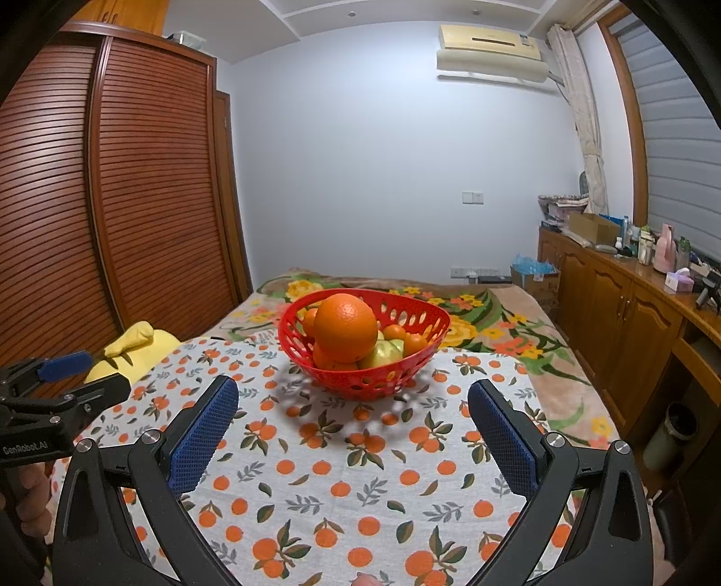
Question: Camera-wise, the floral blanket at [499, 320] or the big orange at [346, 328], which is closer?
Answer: big orange

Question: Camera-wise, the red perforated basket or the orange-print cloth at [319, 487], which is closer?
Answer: orange-print cloth

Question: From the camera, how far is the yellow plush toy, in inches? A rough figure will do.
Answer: 26

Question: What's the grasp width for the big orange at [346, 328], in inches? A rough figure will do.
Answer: 3

